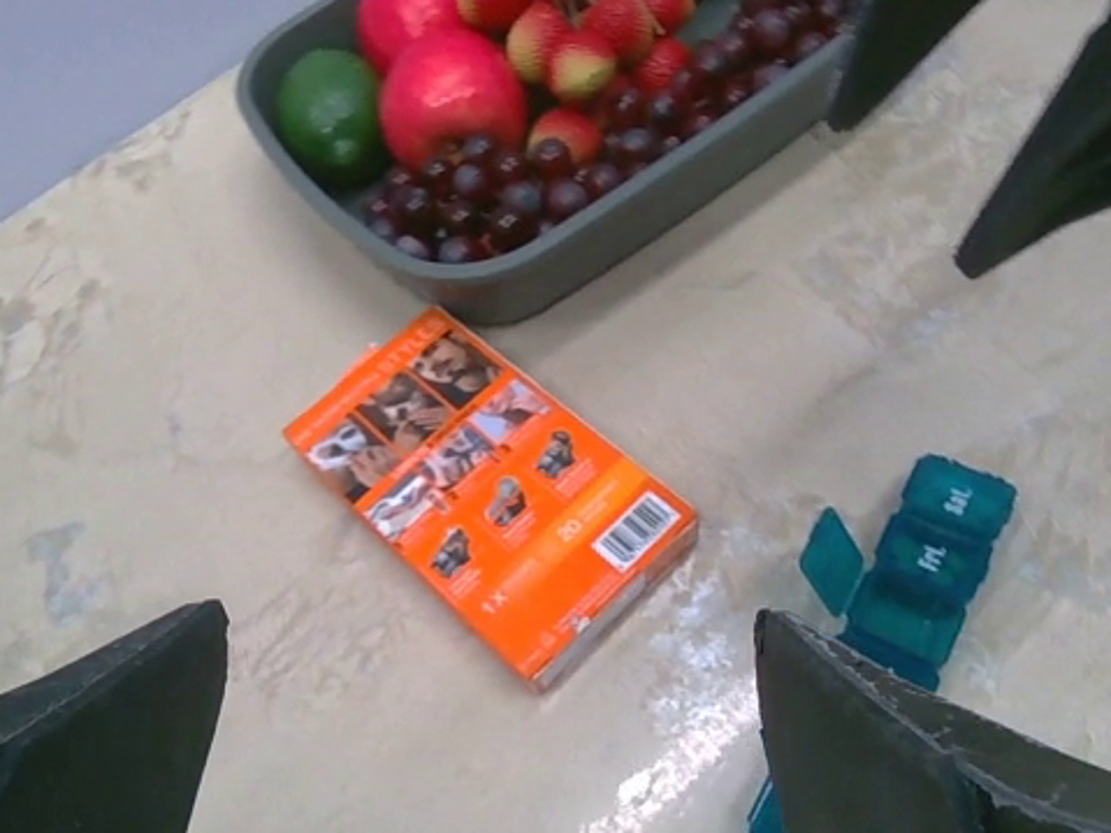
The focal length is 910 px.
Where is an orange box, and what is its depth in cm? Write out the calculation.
Location: (492, 490)
Endpoints: (410, 566), (567, 408)
Apparent span = sqrt((567 - 410)^2 + (566 - 408)^2) = 223 px
Physical span ≈ 9.8 cm
Distance from the camera = focal length * physical span / apparent span = 910 * 9.8 / 223 = 40.0 cm
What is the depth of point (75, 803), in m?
0.098
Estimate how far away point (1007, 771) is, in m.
0.081
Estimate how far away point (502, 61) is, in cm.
47.7
